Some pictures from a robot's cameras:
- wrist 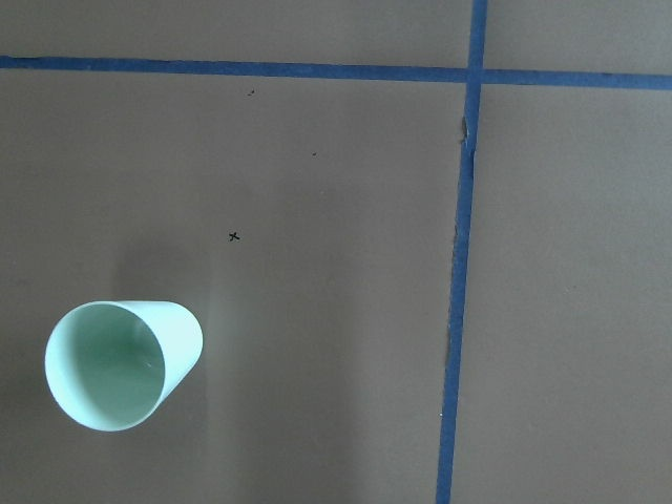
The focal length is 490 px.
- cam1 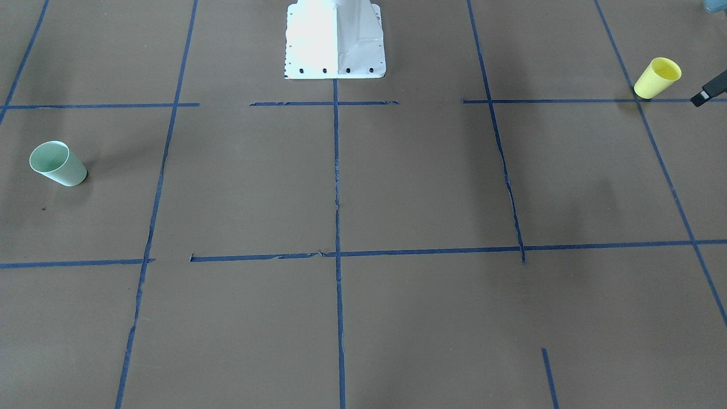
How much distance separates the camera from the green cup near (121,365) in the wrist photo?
349 mm.

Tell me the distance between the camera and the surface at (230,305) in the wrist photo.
359 mm.

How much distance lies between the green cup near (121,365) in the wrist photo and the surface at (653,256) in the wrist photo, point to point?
378 mm.

